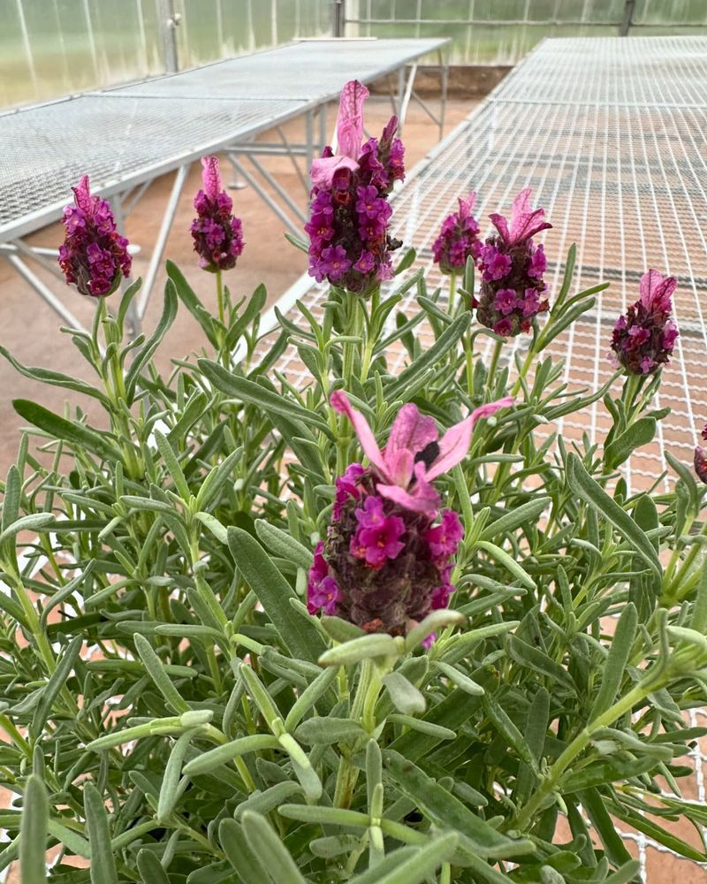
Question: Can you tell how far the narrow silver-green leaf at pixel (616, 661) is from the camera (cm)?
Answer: 18.4 centimetres

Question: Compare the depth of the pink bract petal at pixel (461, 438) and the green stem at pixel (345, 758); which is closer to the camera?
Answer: The pink bract petal

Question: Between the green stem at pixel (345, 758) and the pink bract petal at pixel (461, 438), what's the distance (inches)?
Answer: 3.3 inches

